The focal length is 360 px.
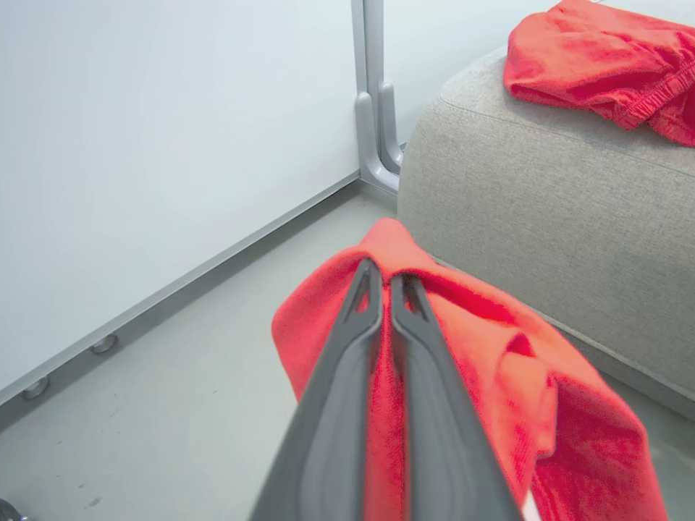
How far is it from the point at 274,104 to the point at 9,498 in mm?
618

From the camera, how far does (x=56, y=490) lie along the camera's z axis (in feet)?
1.437

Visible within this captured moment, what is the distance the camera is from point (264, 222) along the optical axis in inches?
25.33

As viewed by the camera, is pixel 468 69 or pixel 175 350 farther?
pixel 175 350

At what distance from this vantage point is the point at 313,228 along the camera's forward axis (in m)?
0.751

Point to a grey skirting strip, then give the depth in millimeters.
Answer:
(153, 299), 560 millimeters

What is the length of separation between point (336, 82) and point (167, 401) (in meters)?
0.568

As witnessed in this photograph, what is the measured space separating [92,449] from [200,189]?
0.372 metres

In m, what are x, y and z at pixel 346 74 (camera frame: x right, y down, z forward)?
(-0.001, -0.331, 0.614)

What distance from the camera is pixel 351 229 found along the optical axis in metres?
0.738

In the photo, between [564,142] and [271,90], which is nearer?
[564,142]

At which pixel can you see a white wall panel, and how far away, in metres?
[93, 145], 0.407 metres

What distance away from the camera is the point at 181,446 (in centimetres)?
46.6

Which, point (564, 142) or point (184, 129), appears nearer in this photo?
point (564, 142)

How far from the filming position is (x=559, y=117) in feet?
1.094

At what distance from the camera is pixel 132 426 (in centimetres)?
48.9

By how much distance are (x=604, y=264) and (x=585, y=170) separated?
0.318 ft

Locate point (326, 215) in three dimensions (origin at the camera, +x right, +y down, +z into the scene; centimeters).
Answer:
(-4.4, -9.8, 77.6)

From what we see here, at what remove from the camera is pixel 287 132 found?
586mm
